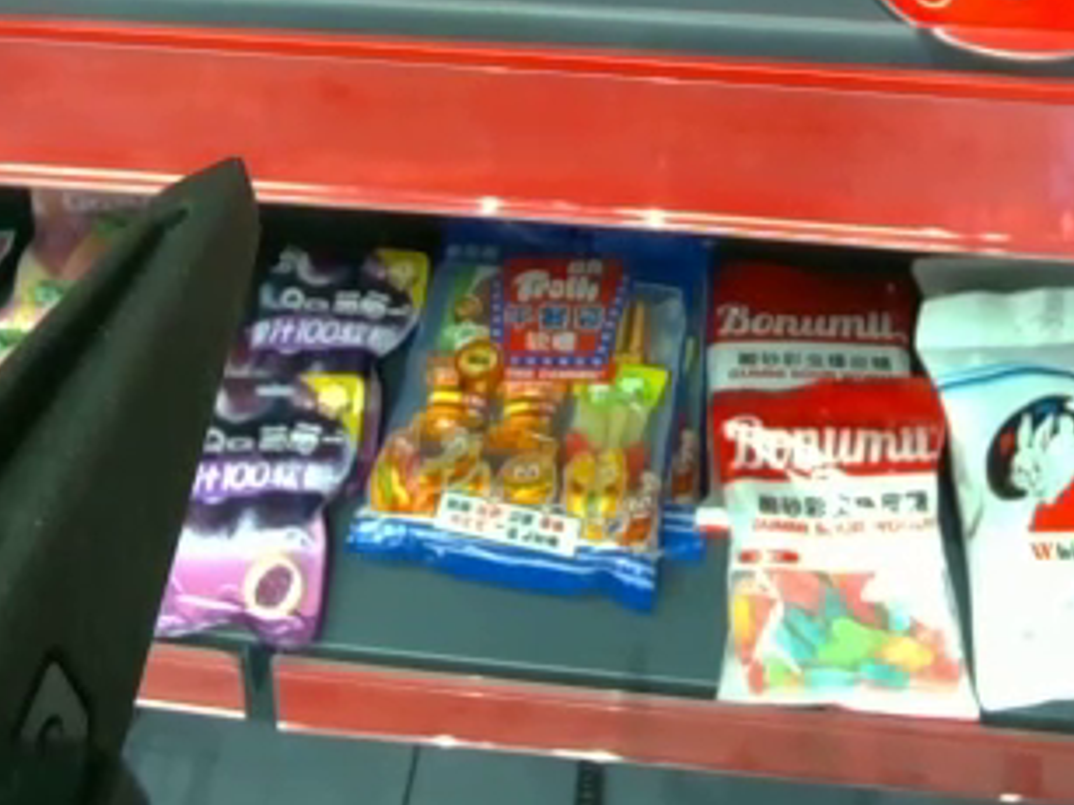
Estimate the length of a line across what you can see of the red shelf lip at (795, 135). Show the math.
Actual size: about 3.7 cm
Edges: (788, 237), (800, 69)
Size in the image = sqrt((800 - 788)^2 + (237 - 69)^2) = 168 px
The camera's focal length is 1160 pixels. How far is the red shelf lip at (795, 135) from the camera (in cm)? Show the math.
Depth = focal length * actual size / size in the image = 1160 * 3.7 / 168 = 25.5 cm
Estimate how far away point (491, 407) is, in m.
0.620
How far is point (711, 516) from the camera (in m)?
0.598
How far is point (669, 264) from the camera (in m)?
0.686
